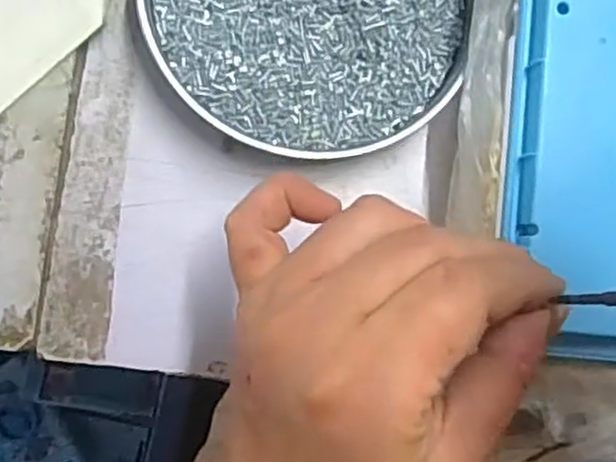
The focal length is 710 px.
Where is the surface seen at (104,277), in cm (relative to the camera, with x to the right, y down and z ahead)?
(-8.2, 1.8, 29.2)

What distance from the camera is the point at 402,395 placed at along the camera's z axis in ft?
0.57

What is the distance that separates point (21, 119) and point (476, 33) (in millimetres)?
183

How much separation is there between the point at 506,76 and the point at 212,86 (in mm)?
114

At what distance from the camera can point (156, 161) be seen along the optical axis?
294 mm

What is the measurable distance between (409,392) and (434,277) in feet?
0.11

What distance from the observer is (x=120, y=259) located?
0.29 m

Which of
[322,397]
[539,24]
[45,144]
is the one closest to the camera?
[322,397]

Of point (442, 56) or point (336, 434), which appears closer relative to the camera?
point (336, 434)

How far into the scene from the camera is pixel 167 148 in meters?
0.29

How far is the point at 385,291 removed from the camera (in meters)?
0.19

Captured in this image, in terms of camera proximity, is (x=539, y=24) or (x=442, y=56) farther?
(x=442, y=56)

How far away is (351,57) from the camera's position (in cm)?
29.5

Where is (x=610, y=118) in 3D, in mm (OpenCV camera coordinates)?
(109, -41, 254)

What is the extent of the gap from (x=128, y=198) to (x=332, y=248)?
11.8cm

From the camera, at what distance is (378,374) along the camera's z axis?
0.17m

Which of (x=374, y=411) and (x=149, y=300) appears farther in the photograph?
(x=149, y=300)

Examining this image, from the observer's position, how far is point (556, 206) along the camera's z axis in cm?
25.1

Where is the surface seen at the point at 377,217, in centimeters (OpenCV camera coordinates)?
(2.1, -0.4, 21.1)

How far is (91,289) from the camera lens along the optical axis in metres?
0.29

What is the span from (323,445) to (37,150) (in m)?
0.18

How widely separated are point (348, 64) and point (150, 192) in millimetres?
97

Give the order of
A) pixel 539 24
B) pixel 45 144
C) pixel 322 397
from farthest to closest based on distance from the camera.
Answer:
pixel 45 144 → pixel 539 24 → pixel 322 397
